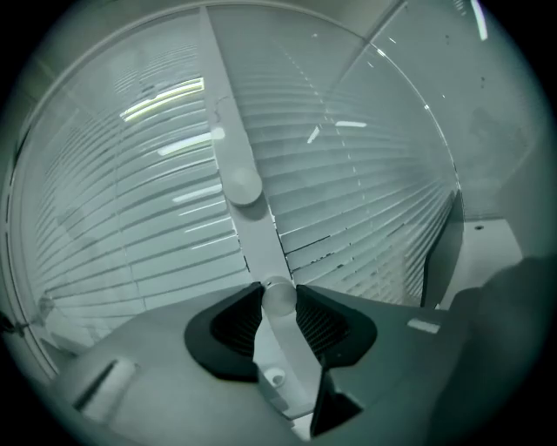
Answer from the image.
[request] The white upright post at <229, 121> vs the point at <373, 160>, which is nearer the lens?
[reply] the white upright post at <229, 121>
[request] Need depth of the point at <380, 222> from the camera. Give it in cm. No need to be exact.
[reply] 18 centimeters
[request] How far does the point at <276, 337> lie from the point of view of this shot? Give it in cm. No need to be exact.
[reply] 12 centimeters
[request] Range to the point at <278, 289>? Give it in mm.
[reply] 101 millimeters
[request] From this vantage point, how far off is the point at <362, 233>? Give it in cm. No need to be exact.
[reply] 16 centimeters
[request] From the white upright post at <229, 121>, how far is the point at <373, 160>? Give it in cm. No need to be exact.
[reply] 23 centimeters
